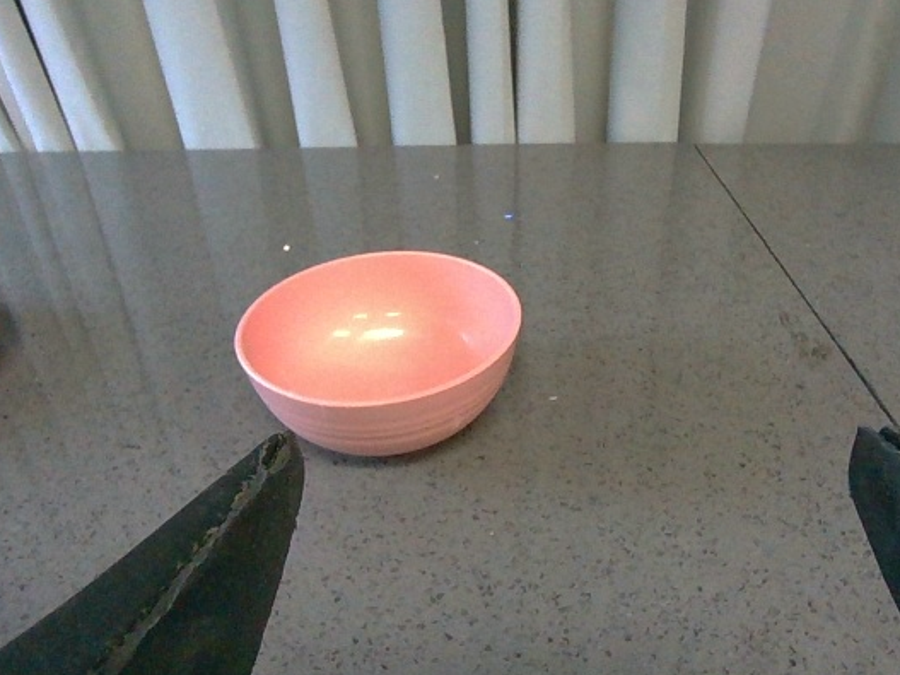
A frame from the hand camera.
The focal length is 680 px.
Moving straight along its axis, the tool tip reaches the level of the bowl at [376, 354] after 247 mm.
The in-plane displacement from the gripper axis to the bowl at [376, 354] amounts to 81 mm left and 158 mm down.
